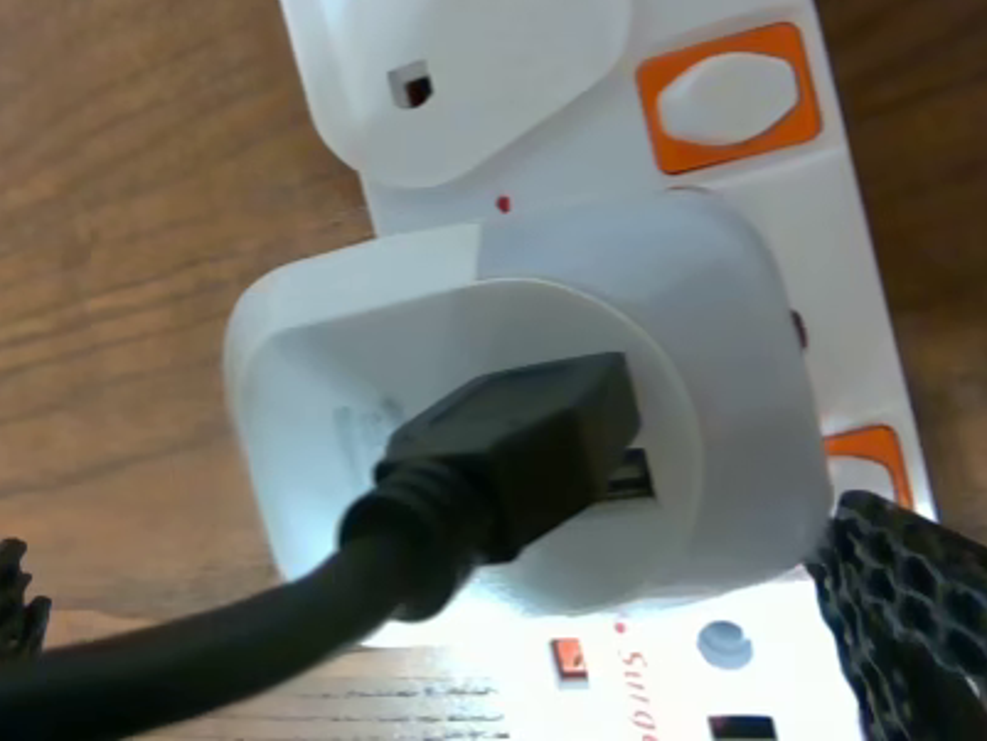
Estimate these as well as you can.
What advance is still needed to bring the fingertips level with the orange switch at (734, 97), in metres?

Something like 0.030 metres.

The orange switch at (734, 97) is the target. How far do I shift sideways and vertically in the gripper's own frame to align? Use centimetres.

You'd move 4.3 centimetres to the right and 5.2 centimetres up.

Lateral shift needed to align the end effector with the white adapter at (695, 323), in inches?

It's 1.2 inches to the right.

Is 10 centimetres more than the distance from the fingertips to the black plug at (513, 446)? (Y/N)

Y.

